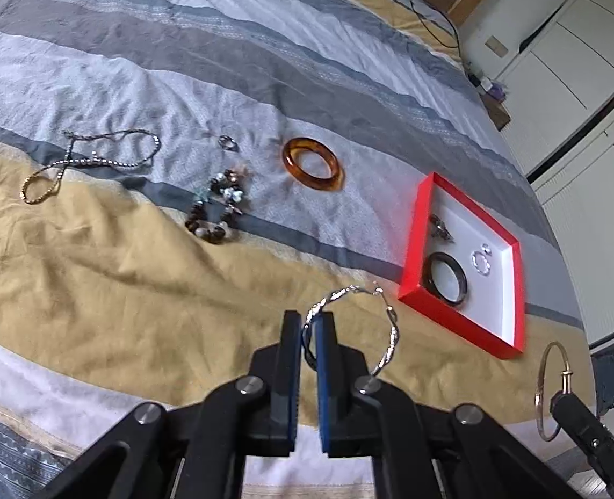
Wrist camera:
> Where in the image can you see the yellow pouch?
Not in the image.
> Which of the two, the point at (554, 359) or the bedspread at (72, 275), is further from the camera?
The point at (554, 359).
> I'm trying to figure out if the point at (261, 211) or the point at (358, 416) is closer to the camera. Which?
The point at (358, 416).
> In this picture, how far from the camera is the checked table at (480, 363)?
Not found.
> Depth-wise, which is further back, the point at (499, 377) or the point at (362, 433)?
The point at (499, 377).
